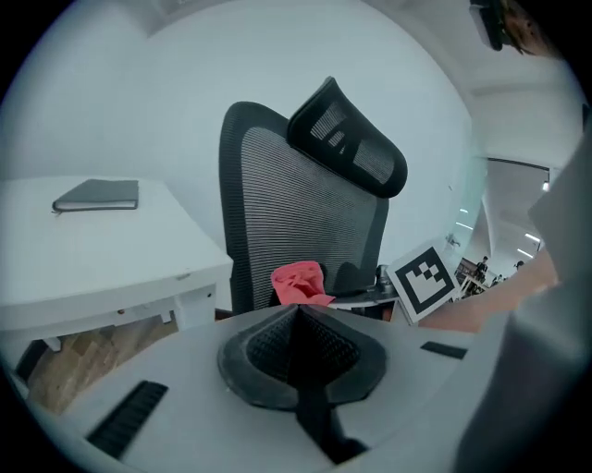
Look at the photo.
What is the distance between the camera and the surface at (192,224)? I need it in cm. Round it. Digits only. 19
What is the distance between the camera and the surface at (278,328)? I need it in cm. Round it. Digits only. 8
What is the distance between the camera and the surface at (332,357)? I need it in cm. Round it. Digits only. 7
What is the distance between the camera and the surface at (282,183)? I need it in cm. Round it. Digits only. 24
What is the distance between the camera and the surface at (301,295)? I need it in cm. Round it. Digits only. 17
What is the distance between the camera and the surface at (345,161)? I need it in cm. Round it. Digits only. 28
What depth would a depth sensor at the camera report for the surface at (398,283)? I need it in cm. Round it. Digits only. 12
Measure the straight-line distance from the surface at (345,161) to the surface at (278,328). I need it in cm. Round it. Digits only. 32
